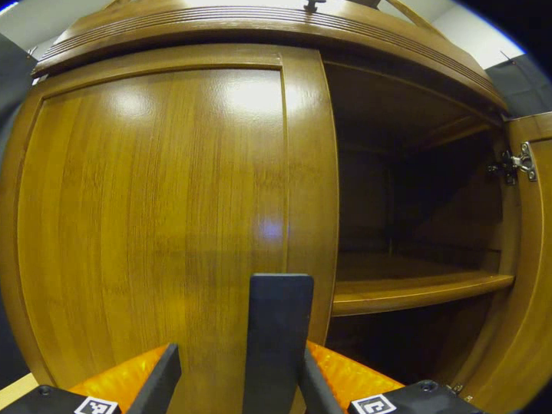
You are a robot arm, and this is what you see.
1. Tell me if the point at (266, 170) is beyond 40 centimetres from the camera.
no
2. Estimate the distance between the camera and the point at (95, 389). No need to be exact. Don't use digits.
five centimetres
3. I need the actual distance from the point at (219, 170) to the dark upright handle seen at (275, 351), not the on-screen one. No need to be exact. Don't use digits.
thirteen centimetres
